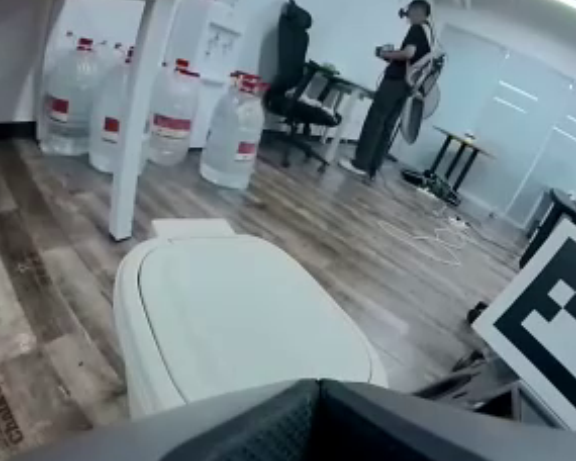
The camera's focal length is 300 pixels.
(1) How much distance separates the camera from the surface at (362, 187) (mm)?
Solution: 2702
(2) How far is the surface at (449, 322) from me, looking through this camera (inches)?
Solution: 49.2
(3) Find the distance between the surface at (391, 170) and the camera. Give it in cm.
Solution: 394.2
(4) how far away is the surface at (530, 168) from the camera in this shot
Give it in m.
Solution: 4.139
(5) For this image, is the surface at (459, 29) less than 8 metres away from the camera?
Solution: yes
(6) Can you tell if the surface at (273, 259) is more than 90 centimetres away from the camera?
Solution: no
